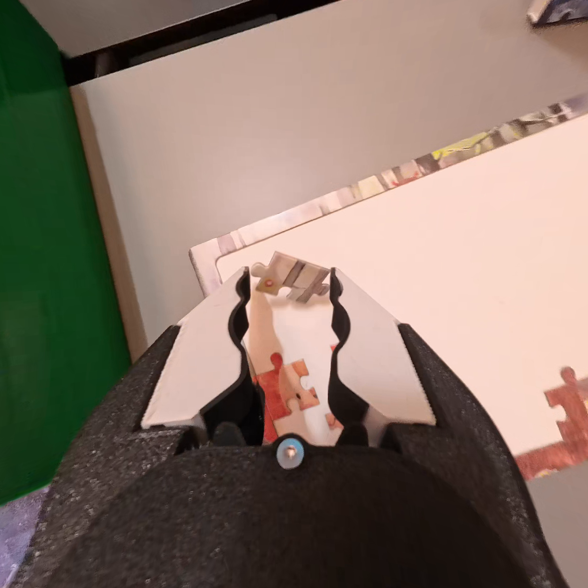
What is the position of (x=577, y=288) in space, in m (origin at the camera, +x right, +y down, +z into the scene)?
(0.181, -0.004, 0.157)

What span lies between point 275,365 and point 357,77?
0.21 metres

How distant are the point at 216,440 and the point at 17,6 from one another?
276 mm

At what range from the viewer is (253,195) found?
0.567ft

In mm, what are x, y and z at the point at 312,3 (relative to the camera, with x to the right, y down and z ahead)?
(14, -215, 183)

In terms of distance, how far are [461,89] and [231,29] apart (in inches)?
6.80

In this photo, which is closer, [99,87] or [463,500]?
[463,500]

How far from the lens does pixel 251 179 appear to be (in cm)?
17.3

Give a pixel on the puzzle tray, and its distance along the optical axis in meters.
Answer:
(413, 248), 0.165 meters

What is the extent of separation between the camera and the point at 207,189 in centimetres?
17.5

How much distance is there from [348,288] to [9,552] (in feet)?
0.94

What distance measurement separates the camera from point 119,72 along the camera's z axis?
0.18 metres

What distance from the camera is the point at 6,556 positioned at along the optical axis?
168 millimetres

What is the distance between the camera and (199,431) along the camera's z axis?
6.3 centimetres

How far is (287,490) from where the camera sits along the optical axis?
0.152ft

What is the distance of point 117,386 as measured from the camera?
0.229 ft

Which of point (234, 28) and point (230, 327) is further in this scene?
point (234, 28)

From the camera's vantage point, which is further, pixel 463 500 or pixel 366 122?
pixel 366 122
